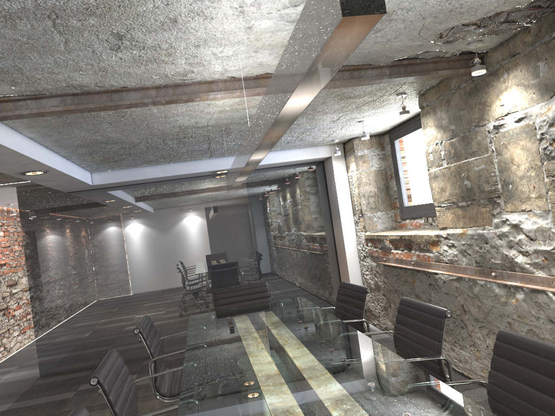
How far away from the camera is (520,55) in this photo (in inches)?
100

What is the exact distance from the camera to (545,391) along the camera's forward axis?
145 cm

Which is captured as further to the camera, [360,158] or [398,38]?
[360,158]

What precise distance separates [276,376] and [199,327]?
1351mm

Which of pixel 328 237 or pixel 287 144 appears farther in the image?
pixel 328 237

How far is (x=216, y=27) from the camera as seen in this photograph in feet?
6.42

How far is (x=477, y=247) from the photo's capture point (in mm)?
3161

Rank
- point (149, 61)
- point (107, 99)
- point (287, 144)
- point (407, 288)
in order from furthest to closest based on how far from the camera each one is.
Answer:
point (287, 144)
point (407, 288)
point (107, 99)
point (149, 61)

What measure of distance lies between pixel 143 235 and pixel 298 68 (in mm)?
4903

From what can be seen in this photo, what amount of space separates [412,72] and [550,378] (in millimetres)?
1918

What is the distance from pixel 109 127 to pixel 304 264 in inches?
127

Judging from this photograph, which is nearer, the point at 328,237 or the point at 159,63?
the point at 159,63

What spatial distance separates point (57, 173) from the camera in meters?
4.09

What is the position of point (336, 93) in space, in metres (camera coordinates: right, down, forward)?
(0.41, -0.79, 3.31)

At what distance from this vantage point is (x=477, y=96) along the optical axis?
2961mm

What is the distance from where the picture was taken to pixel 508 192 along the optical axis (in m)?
2.80

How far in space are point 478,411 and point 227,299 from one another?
2.90 m

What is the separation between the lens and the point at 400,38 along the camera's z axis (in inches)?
93.8

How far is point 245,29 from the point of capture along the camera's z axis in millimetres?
2019

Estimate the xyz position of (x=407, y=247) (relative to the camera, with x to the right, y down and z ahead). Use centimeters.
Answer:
(116, 35, 429)

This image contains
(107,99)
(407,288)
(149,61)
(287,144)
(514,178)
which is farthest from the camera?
(287,144)

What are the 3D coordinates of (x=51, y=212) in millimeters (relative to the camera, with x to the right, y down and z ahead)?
(-2582, 46, 5484)

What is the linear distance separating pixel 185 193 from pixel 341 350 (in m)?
3.88
